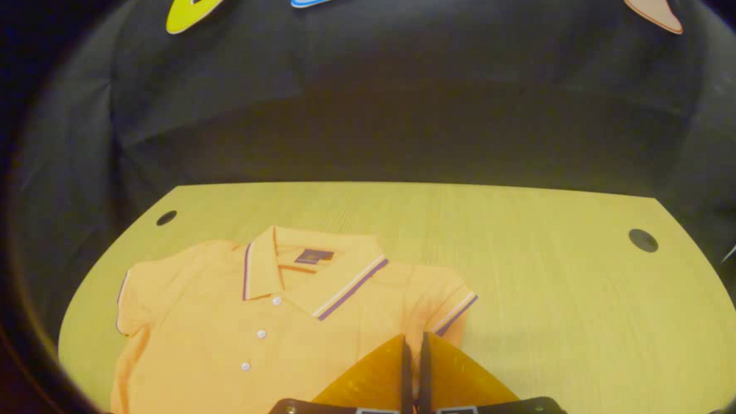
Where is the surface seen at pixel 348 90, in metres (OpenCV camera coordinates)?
(-0.033, -0.183, 0.340)

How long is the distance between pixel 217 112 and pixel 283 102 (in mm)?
155

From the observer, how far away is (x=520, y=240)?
274mm

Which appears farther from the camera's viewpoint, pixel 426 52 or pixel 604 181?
pixel 604 181

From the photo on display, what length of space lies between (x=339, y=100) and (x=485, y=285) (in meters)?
0.326

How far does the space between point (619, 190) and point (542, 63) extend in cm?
29.1

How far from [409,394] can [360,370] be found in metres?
0.028

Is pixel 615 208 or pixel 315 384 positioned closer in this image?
pixel 315 384

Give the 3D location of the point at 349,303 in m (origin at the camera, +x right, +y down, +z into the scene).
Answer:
(-0.020, 0.102, 0.237)

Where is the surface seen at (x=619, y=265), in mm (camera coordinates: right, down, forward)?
(288, 73, 199)

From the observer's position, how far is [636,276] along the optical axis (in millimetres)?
176

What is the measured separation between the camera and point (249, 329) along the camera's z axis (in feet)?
0.700

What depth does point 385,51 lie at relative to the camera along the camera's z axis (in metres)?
0.290

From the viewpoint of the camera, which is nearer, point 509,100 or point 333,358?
point 333,358

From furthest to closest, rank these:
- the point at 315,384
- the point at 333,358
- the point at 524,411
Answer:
the point at 333,358 → the point at 315,384 → the point at 524,411

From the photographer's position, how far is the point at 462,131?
0.343m

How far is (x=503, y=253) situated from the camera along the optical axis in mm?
260

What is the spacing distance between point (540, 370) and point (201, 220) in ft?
1.728

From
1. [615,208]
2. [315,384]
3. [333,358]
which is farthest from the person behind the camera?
[615,208]

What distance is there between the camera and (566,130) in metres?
0.289

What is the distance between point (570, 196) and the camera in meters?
0.333

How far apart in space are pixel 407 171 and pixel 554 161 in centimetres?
23.2

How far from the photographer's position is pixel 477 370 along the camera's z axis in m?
0.087
